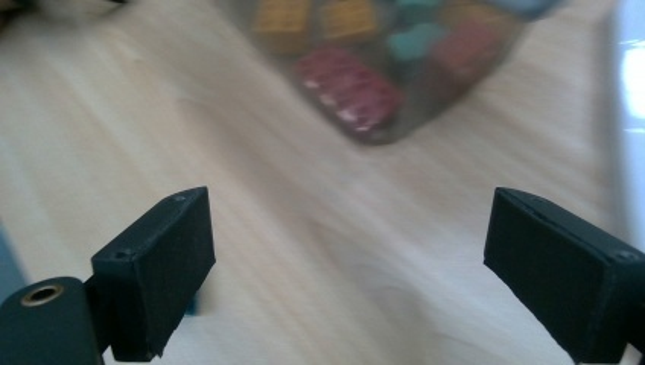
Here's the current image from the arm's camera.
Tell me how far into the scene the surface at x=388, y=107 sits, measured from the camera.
roughly 7 inches
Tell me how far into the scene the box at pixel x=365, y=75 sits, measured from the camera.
roughly 7 inches
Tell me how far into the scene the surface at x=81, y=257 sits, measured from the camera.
roughly 7 inches
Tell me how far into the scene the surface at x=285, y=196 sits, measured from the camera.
roughly 7 inches
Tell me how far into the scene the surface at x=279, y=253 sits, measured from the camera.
roughly 7 inches
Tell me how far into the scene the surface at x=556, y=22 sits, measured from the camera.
roughly 8 inches
